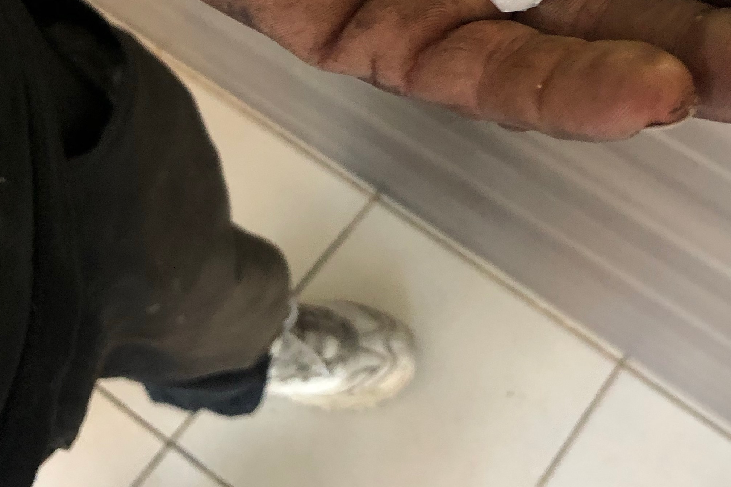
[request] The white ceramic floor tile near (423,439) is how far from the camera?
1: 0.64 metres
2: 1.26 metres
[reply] 2
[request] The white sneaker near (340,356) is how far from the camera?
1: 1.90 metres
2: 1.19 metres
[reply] 2
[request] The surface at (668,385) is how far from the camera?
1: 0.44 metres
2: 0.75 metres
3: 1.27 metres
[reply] 3
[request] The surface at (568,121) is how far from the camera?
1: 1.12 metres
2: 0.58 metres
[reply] 2
